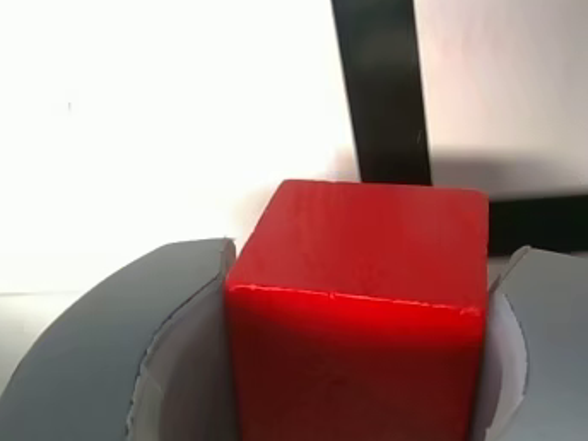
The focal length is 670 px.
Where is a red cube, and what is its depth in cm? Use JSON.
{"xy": [354, 281], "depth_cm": 10.3}
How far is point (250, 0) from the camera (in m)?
0.16
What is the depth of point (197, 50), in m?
0.17
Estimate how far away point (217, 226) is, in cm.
19.7
